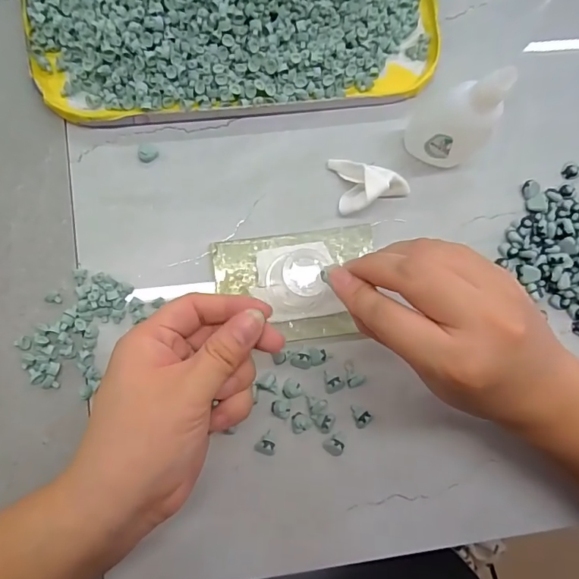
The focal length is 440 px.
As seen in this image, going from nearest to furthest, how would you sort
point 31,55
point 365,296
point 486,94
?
point 365,296
point 486,94
point 31,55

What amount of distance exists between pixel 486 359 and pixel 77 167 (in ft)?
0.855

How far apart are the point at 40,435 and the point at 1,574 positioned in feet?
0.292

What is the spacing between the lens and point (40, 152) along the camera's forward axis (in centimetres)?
27.3

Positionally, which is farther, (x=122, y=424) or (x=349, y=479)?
(x=349, y=479)

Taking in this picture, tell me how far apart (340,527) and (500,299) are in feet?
0.562

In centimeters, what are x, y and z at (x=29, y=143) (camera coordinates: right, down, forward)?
(-17.1, -9.5, 27.4)

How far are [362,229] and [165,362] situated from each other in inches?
6.25

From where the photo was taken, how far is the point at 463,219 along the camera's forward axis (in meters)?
0.316

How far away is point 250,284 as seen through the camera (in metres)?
0.278

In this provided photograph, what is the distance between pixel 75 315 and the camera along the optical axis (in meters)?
0.258

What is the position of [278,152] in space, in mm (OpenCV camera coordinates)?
(-8, -93, 300)

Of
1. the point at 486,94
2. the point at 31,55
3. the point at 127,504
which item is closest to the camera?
the point at 127,504

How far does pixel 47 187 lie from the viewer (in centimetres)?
27.2

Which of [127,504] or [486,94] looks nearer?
[127,504]

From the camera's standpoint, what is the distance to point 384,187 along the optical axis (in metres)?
0.277

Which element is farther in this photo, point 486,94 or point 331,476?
point 331,476

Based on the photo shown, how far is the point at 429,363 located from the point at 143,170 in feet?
0.695

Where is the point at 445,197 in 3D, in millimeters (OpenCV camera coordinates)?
(107, -64, 317)

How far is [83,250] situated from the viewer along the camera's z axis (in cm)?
27.0

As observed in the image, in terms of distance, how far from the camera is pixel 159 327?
211 mm

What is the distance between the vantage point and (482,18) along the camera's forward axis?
1.089ft

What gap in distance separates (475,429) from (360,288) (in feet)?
0.461
